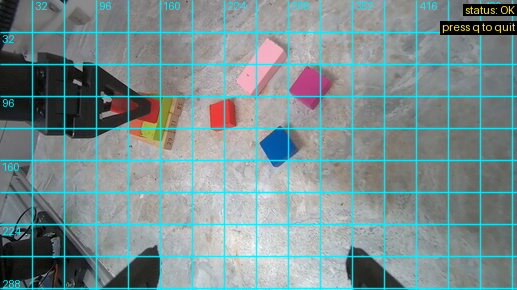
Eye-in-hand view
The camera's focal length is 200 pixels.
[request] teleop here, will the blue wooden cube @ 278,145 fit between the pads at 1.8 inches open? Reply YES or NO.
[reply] YES
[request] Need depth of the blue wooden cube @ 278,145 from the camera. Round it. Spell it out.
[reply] eight inches
